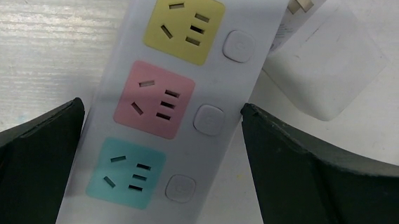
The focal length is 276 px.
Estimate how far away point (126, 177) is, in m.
0.13
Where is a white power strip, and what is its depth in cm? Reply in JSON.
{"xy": [188, 39], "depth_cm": 13.0}
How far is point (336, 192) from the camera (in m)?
0.06
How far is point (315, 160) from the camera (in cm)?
7.5
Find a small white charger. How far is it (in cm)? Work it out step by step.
Pixel: (321, 70)
Opposite edges: (282, 90), (358, 20)
Size in the image = √((358 − 282)² + (90 − 20)²) = 103 px
Real size ≈ 5.7 cm
Distance = focal length × real size / size in the image = 276 × 5.7 / 103 = 15.3 cm
